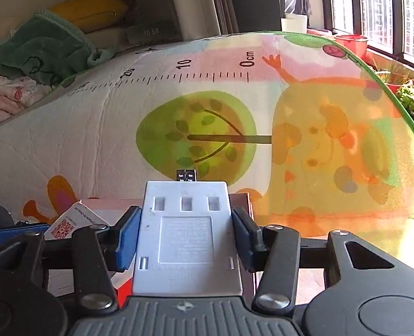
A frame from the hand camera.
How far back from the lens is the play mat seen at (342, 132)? approx. 0.394 metres
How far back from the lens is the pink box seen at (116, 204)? approx. 0.328 metres
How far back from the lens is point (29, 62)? approx. 0.814 metres
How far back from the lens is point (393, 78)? approx. 1.960 metres
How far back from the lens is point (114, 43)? approx. 0.890 metres
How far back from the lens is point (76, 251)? approx. 0.077 metres
